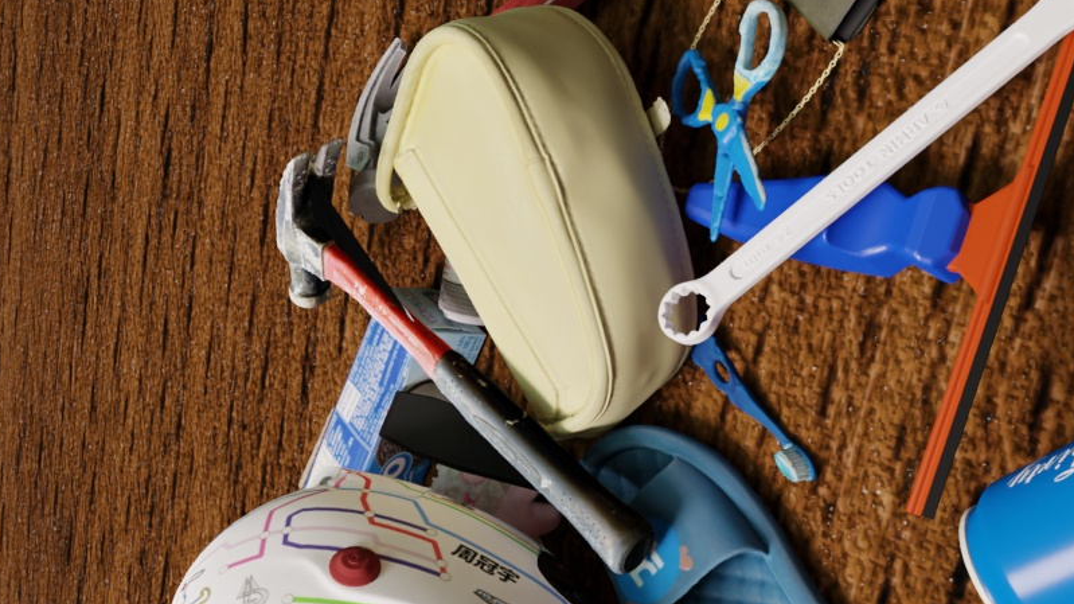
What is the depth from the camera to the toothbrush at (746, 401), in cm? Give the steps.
Opposite edges: (699, 343), (808, 482)
True size across the line of sight ≈ 9.5 cm
Apparent size = √((808 - 699)² + (482 - 343)²) = 177 px
Focal length ≈ 1230 px
Depth = focal length · true size / apparent size = 1230 · 9.5 / 177 = 66.0 cm
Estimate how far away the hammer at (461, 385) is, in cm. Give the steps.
Opposite edges: (289, 161), (620, 574)
True size across the line of sight ≈ 30.8 cm
Apparent size = √((620 - 289)² + (574 - 161)²) = 529 px
Depth = focal length · true size / apparent size = 1230 · 30.8 / 529 = 71.6 cm
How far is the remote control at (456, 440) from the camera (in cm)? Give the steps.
Opposite edges: (380, 431), (532, 485)
True size across the line of sight ≈ 10.1 cm
Apparent size = √((532 - 380)² + (485 - 431)²) = 161 px
Depth = focal length · true size / apparent size = 1230 · 10.1 / 161 = 77.2 cm
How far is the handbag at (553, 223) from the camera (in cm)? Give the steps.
Opposite edges: (429, 31), (676, 372)
True size across the line of sight ≈ 23.7 cm
Apparent size = √((676 - 429)² + (372 - 31)²) = 421 px
Depth = focal length · true size / apparent size = 1230 · 23.7 / 421 = 69.2 cm
